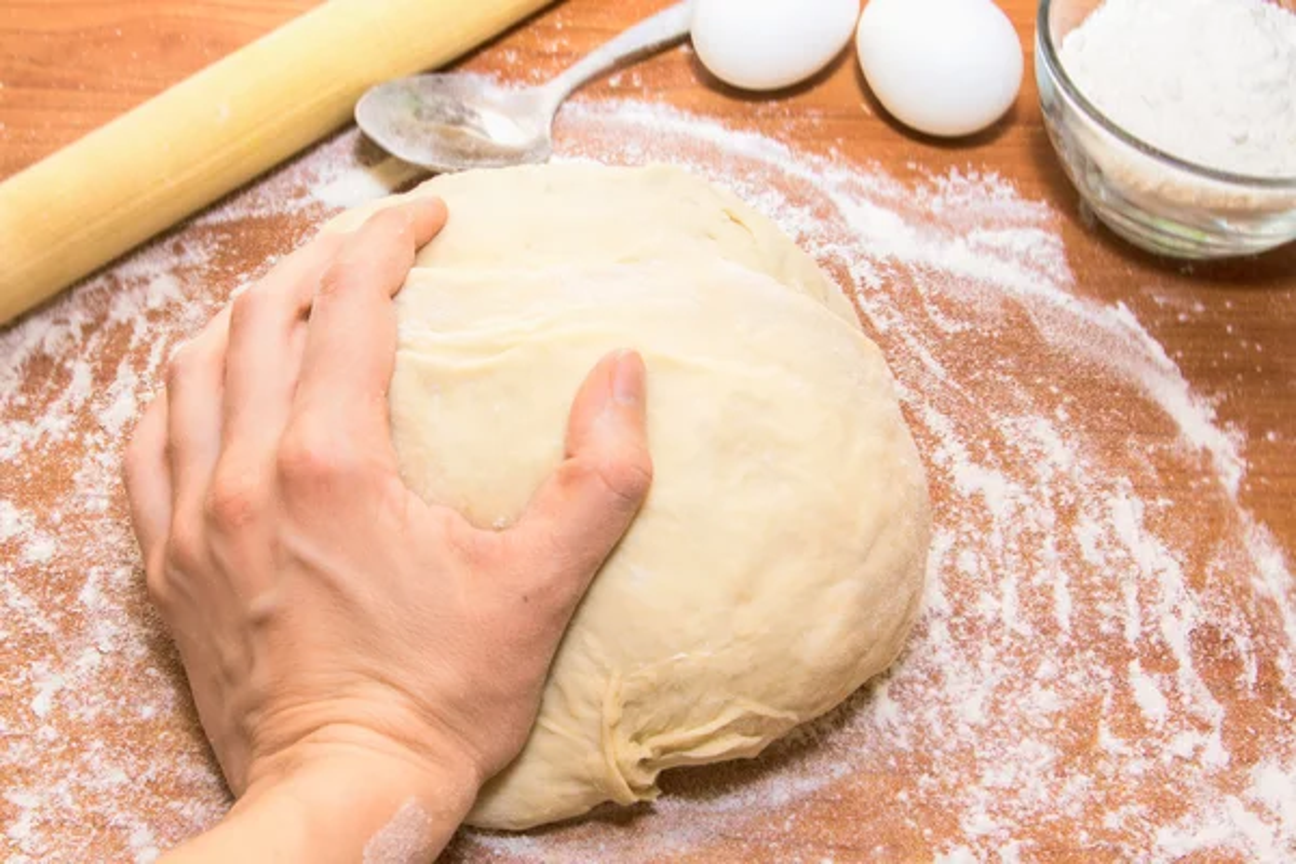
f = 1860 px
Query: I need to know which is nearer the camera, the point at (182, 301) or the point at (405, 309).
Result: The closer one is the point at (405, 309).
Query: From the viewpoint of this shot, is the raw dough at (731, 465) under 10 inches away?
Result: no
Query: Measure the raw dough at (731, 465) to the point at (405, 309), straight line.
Result: Looks like 4.8 inches.
Query: I need to know if the point at (709, 471) is closer than 18 inches to the camera.
Result: no
Query: how far away is the point at (461, 495) from the point at (709, 471)
Result: They're about 3.1 inches apart.
Query: distance camera the point at (461, 495)
Result: Around 23.2 inches.
